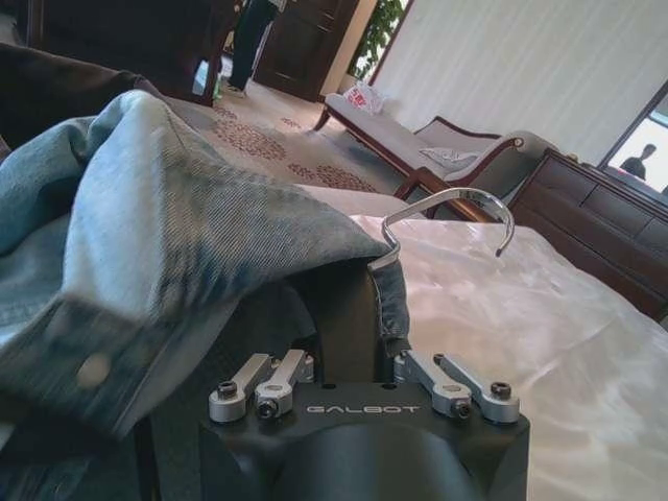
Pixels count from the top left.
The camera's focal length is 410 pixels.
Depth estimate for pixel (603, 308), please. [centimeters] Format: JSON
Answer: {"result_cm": 109.0}
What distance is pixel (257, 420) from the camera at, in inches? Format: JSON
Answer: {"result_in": 4.8}
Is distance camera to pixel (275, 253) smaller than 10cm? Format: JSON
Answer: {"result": false}
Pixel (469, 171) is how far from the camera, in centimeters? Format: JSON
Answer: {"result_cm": 288.2}
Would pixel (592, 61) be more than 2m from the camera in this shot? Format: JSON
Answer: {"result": true}
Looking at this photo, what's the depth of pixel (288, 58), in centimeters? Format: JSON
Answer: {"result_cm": 449.5}
